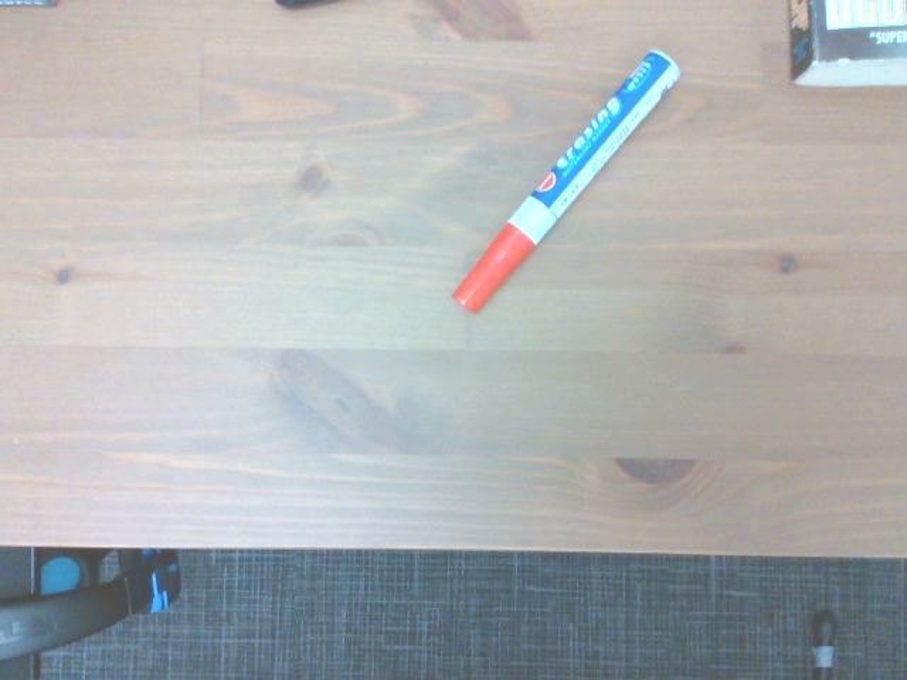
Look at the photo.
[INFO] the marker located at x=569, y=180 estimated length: 132 millimeters
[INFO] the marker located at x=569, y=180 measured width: 15 millimeters
